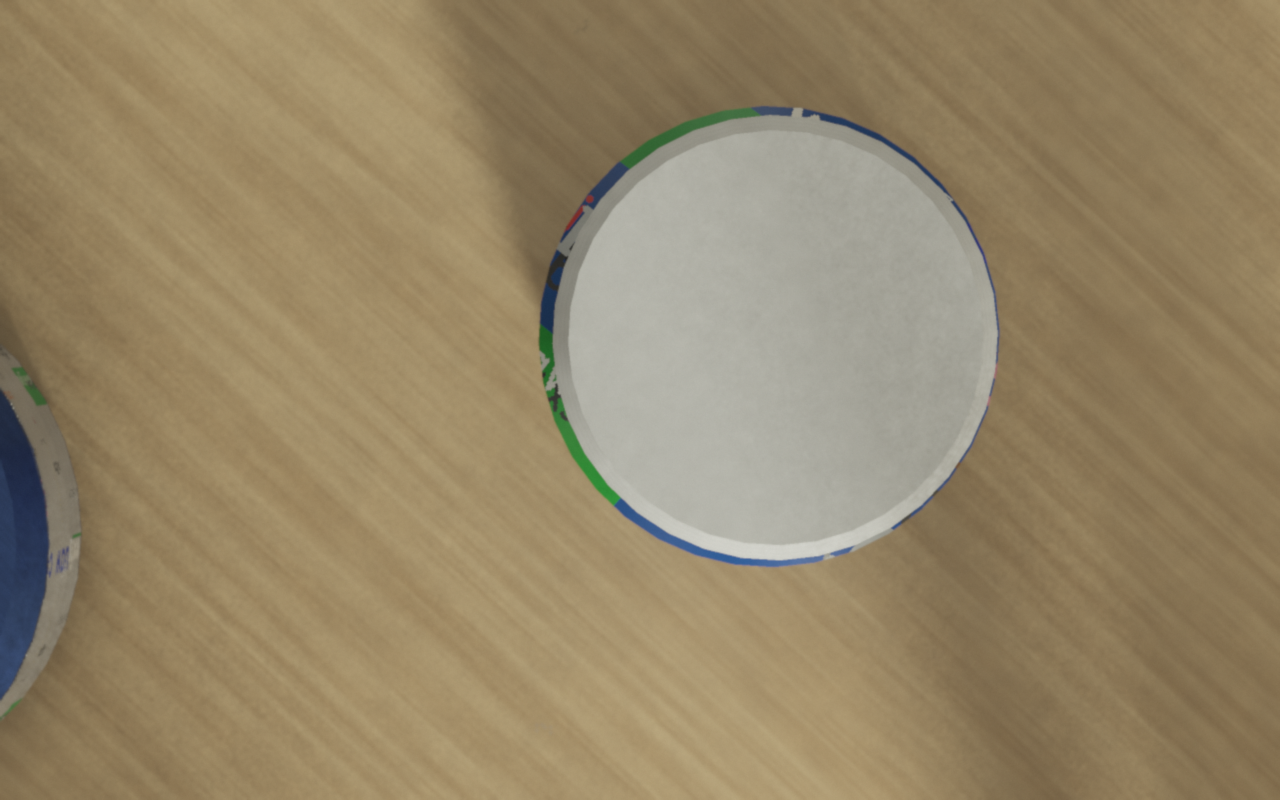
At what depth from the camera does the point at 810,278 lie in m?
0.372

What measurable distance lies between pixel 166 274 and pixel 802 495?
151 mm

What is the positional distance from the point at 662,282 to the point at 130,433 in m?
0.143

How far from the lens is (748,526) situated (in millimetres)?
372

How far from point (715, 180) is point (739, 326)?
18 millimetres

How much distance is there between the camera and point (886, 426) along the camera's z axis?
37.2 cm

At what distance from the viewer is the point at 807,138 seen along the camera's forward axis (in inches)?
14.61

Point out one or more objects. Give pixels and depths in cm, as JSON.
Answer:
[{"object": "jar", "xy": [769, 336], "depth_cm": 37.2}]

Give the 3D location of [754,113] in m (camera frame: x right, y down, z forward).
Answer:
(0.015, -0.037, 0.390)

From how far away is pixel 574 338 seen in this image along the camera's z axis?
0.372 m

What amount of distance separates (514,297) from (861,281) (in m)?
0.122

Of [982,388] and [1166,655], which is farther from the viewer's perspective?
[1166,655]

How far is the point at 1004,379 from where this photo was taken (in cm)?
48.4

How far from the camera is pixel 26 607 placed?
1.484 feet

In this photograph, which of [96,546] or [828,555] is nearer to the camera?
[828,555]

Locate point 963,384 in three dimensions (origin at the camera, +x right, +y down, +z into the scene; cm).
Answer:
(4.0, -0.2, 37.2)

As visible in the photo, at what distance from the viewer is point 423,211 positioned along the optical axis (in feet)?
1.585
